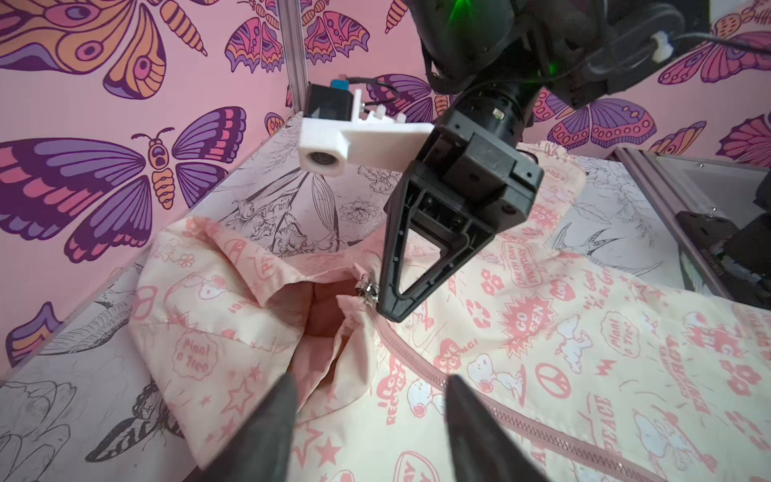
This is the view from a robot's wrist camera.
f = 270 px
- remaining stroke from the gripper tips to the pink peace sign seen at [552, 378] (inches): 4.3
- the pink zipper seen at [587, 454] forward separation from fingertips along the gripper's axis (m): 0.058
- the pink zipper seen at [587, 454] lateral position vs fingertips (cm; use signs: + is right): +17.4
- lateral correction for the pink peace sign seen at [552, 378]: right
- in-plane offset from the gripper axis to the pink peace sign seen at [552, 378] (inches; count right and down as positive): [+6.7, +5.6]
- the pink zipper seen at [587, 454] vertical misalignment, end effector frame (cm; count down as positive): +15.9
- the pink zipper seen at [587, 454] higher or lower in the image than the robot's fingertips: lower
